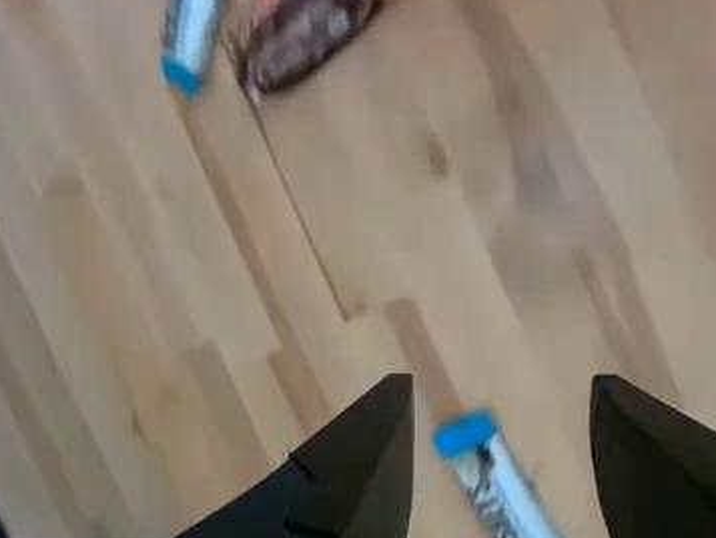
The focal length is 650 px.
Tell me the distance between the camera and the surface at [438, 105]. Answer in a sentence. Its depth is about 29.6 cm.
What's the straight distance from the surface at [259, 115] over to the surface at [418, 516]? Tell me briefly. About 22.5 cm apart.
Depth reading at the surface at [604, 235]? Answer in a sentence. It's roughly 26.8 cm from the lens.
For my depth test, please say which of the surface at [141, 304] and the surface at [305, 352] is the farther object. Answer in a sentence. The surface at [141, 304] is more distant.
